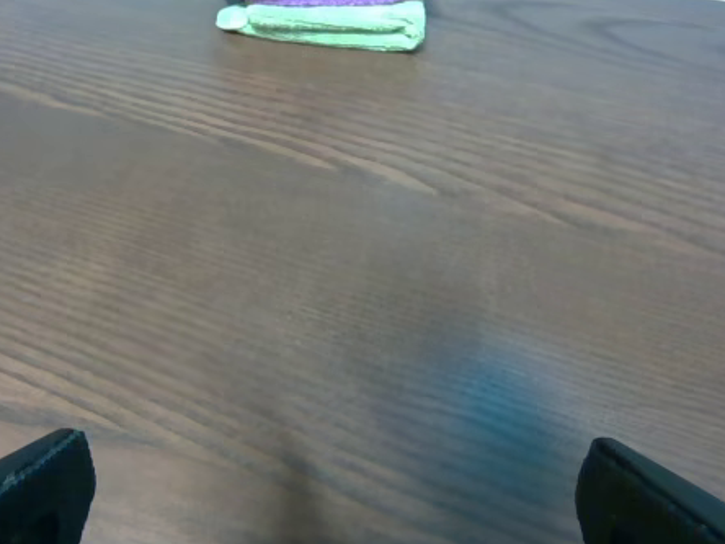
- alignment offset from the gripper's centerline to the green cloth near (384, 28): right 3.8 cm / up 6.3 cm
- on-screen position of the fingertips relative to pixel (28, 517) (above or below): above
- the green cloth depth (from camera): 39.2 cm
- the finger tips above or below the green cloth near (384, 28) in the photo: below
